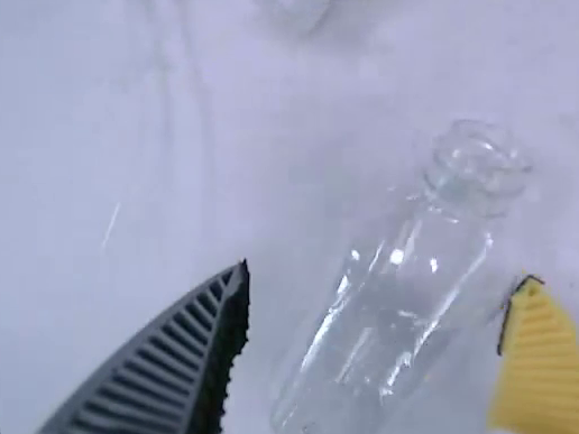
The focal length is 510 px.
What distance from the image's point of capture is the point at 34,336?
0.338 m

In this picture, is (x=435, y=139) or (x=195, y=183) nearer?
(x=435, y=139)

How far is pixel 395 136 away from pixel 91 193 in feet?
0.507

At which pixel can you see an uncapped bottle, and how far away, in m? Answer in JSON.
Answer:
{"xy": [401, 292], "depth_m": 0.170}

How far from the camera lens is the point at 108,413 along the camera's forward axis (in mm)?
84

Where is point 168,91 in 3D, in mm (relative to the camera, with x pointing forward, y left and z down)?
(176, 42, -44)

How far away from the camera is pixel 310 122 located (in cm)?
15.2

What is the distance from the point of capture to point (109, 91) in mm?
200

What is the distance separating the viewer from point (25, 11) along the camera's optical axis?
0.660ft

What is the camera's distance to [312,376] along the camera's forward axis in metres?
0.215

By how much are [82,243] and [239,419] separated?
4.71 inches

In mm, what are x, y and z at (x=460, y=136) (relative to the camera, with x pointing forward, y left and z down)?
(133, -45, -21)

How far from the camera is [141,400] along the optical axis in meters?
0.087

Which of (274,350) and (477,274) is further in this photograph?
(274,350)

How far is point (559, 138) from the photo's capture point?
0.123 m

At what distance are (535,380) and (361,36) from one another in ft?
0.296

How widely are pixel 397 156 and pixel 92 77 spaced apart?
0.423ft

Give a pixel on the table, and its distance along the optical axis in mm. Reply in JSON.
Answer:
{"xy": [43, 101], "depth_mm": 223}

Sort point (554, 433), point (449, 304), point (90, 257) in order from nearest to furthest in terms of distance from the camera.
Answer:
1. point (554, 433)
2. point (449, 304)
3. point (90, 257)
